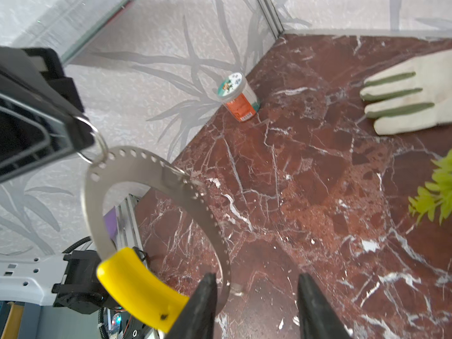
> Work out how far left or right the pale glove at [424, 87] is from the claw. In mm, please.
278mm to the right
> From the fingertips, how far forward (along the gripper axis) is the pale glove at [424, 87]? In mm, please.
296mm
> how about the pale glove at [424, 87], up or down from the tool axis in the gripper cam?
up
